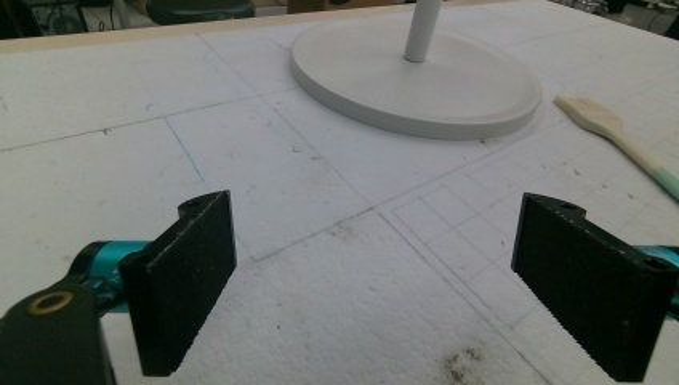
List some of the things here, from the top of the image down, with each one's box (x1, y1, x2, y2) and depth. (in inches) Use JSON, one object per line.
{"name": "white round stand", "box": [291, 18, 541, 140], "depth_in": 10.4}
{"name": "wooden spatula", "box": [554, 96, 679, 201], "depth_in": 10.5}

